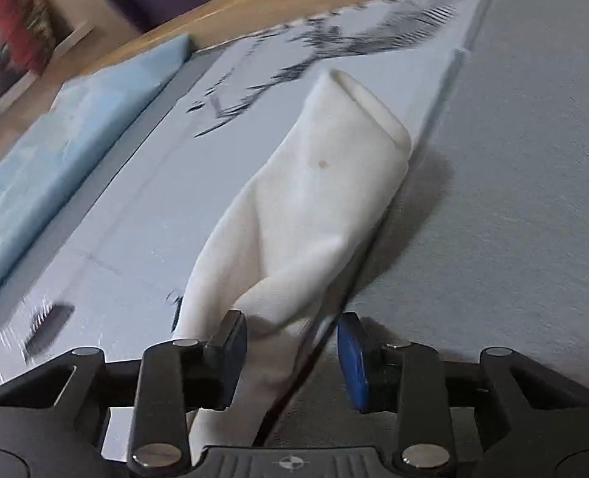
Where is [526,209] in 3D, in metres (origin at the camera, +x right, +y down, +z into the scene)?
(0.085, -0.010, 0.151)

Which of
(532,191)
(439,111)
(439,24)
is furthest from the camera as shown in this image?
(439,24)

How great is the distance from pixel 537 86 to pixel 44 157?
631 mm

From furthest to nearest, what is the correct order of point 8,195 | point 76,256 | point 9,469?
point 8,195, point 76,256, point 9,469

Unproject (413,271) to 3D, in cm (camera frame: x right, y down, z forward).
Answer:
(4.3, 1.2, 16.2)

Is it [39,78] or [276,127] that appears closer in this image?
[276,127]

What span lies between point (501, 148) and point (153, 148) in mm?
322

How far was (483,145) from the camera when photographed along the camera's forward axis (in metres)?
0.18

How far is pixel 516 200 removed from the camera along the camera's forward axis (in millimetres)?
155

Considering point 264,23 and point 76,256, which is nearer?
point 76,256

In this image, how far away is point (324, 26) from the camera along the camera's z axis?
37.5 centimetres

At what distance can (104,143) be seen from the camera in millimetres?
490

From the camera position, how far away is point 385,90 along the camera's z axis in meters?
0.25

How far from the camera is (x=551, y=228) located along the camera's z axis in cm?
13.9

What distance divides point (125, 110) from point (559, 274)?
50.2 cm

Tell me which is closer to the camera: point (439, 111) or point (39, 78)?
point (439, 111)

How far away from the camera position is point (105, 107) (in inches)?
21.16

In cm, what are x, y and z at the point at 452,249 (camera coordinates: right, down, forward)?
(5.8, 0.4, 15.9)

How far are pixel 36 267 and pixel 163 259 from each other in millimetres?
213

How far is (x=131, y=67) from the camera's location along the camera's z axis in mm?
564

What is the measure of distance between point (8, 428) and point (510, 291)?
13.9 centimetres

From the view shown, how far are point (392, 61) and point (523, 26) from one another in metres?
0.09

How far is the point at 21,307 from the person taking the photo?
1.157 ft
